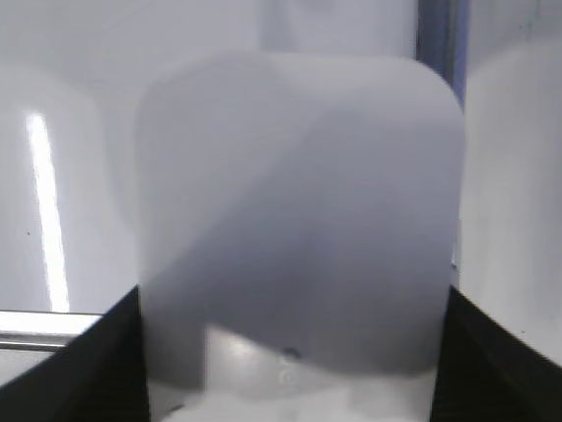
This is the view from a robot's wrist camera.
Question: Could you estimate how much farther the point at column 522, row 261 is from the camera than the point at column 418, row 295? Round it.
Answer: 11 centimeters

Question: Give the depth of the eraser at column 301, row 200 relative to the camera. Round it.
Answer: 9 centimeters

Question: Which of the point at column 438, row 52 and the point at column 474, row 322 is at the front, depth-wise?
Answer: The point at column 474, row 322

